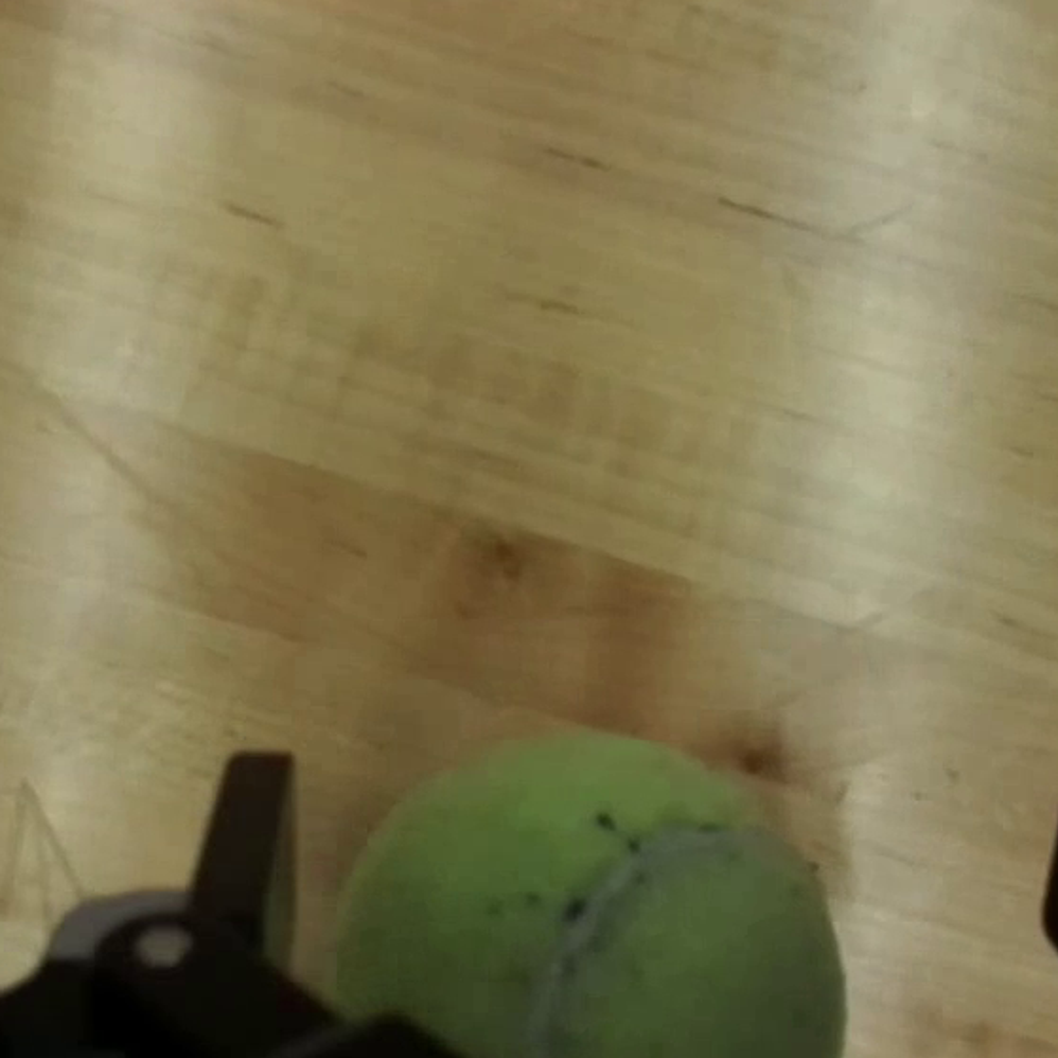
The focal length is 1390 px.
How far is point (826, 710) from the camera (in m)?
0.216
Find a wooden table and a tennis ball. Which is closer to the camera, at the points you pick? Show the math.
Wooden table: at (428, 421), depth ~ 21.4 cm
Tennis ball: at (599, 958), depth ~ 15.9 cm
Depths: 15.9 < 21.4
Closer to the camera: tennis ball
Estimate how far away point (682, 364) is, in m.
0.215
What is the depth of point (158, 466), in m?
0.212
